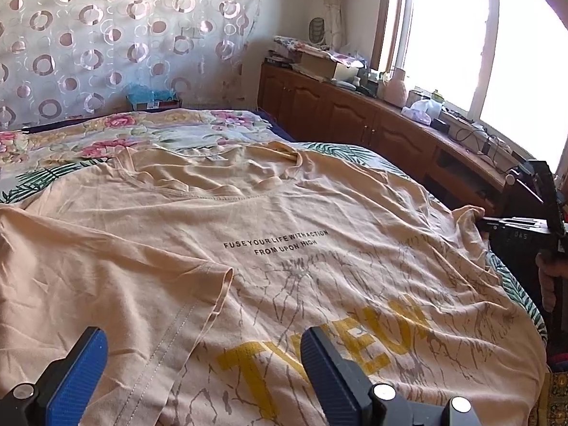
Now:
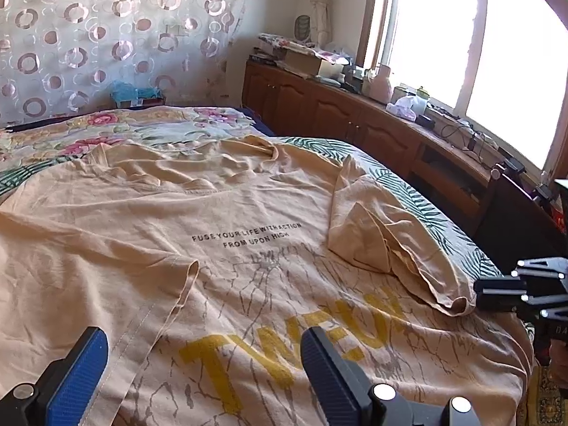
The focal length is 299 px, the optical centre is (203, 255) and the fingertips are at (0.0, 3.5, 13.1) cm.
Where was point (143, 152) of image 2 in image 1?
[169, 157]
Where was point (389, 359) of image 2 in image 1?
[413, 365]
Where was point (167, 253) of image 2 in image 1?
[201, 260]
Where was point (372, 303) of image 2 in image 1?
[396, 310]
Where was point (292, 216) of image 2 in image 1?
[319, 223]
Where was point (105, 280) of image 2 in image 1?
[140, 287]
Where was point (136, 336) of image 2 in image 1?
[173, 343]
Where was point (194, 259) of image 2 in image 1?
[228, 266]
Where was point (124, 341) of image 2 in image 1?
[162, 349]
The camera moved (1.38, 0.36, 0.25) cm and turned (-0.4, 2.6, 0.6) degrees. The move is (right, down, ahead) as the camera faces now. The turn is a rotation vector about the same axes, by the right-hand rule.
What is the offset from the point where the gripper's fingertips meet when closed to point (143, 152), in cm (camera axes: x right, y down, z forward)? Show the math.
Same point in image 1: (169, 157)
Lens distortion: too large to triangulate
Depth by eye: about 32.5 cm
Right of the camera: about -7.0 cm
Down from the camera: about -11.9 cm
Offset = (right, down, depth) - fingertips = (-7.0, -11.9, 32.5) - (0.0, 3.5, 13.1) = (-7.0, -15.4, 19.4) cm
Between the fingers? no
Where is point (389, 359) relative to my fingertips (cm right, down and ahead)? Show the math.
Same point in image 1: (413, 365)
Lens distortion: too large to triangulate
Depth by eye: about 16.0 cm
Right of the camera: about 12.3 cm
Down from the camera: about 6.9 cm
Offset = (right, down, depth) - fingertips = (12.3, 6.9, 16.0) - (0.0, 3.5, 13.1) = (12.3, 3.4, 2.9) cm
Between the fingers? no
